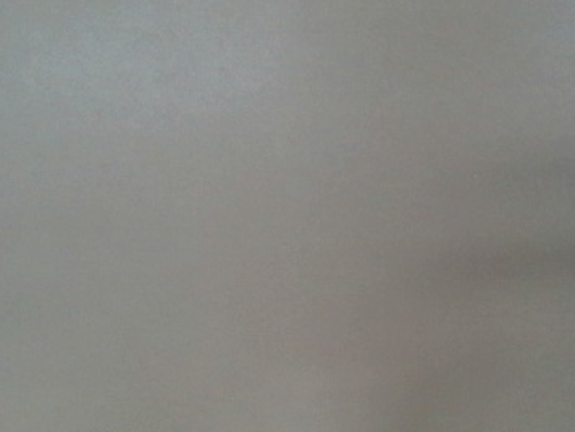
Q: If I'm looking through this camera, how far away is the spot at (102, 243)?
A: Measured from the camera, the spot at (102, 243) is 67.5 cm away.
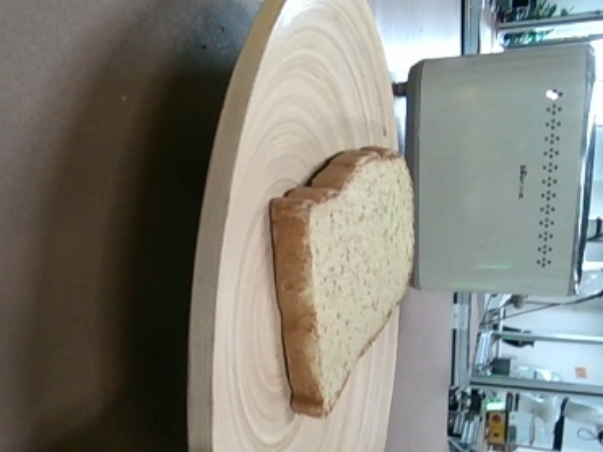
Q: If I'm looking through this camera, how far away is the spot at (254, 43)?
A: Measured from the camera, the spot at (254, 43) is 19.7 cm away.
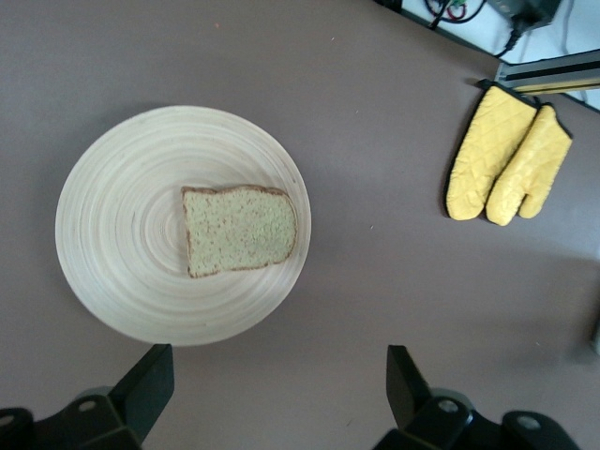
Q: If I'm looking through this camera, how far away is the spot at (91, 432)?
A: Measured from the camera, the spot at (91, 432) is 9.0 cm away.
